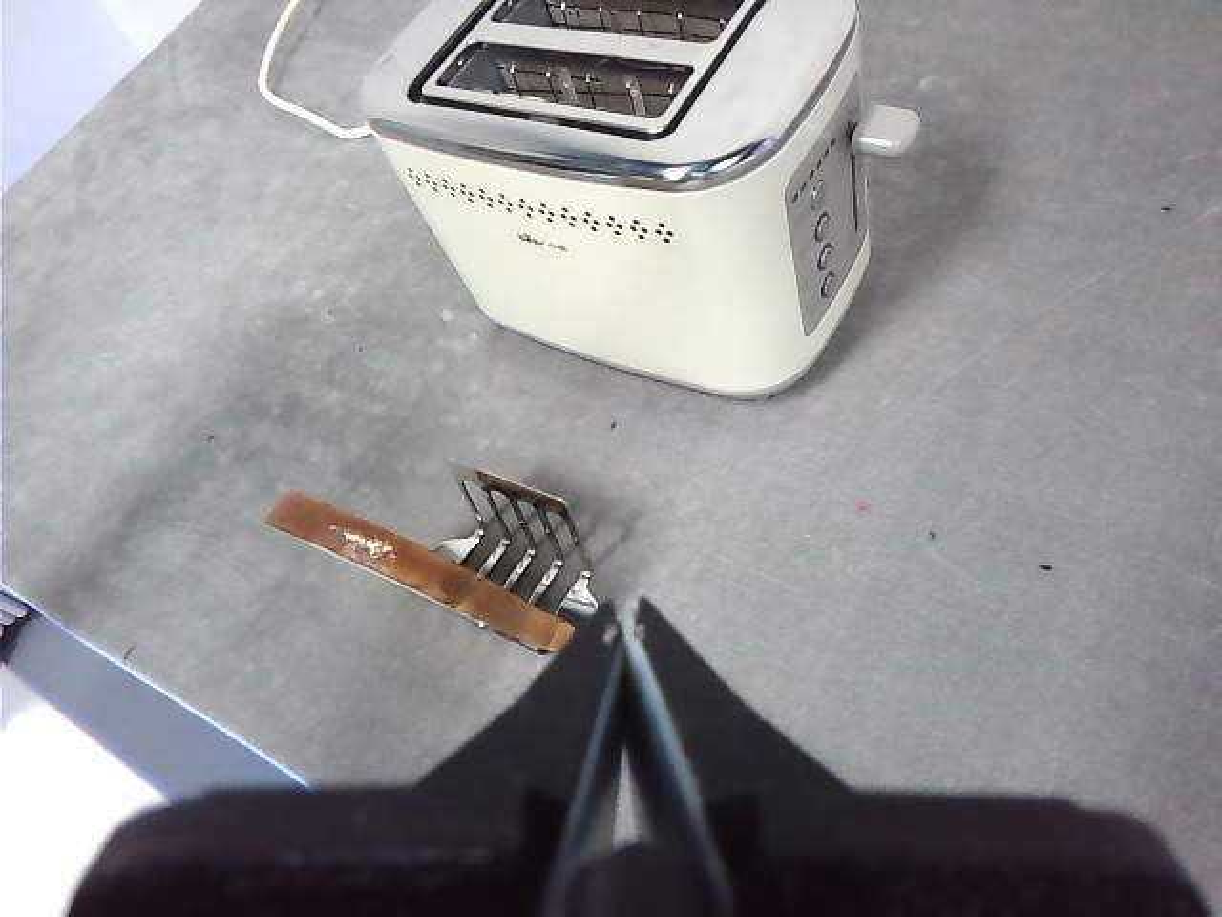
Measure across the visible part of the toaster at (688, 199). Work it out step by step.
True size ~ 25.1 cm
Endpoints: (411, 199), (867, 199)
Size in the image = 867 - 411 = 456 px
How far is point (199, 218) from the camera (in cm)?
76.7
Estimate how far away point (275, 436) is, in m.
0.602
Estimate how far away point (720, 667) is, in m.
0.434
